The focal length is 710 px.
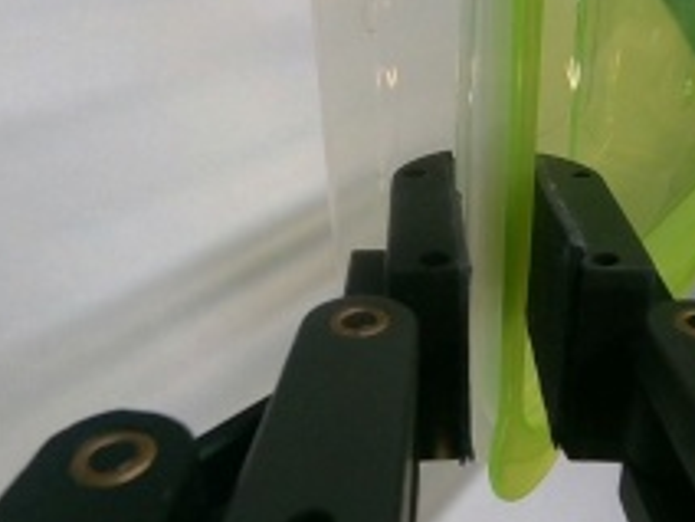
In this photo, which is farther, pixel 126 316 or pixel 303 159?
pixel 303 159

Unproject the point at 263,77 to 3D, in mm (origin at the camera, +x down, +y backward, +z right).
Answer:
(-61, -241, -27)

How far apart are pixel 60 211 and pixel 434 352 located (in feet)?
0.446

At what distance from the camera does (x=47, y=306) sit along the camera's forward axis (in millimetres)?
180

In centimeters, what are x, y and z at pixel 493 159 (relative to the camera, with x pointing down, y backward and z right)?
(-1.5, -10.0, 2.1)

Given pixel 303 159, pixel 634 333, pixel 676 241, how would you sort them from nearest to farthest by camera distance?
pixel 634 333 < pixel 676 241 < pixel 303 159

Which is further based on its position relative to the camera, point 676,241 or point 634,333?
point 676,241

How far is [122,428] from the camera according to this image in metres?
0.065

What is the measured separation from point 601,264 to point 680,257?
0.448 feet

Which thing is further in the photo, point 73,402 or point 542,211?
point 73,402

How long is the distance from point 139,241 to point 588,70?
0.408 ft

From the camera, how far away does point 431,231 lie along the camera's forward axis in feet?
0.294

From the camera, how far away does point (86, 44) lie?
0.211m

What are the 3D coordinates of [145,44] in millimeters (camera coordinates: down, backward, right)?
(-65, -221, -60)

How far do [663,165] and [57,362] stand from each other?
0.543 feet

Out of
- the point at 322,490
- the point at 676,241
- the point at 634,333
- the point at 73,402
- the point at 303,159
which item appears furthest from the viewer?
the point at 303,159

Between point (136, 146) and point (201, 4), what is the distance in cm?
6.0

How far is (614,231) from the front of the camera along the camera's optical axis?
0.279 ft

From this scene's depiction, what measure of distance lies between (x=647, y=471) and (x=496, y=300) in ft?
0.123

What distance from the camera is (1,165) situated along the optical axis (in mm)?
186

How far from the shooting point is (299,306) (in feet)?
0.707

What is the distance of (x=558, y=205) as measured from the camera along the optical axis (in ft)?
0.303

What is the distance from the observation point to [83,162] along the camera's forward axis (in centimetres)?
19.8
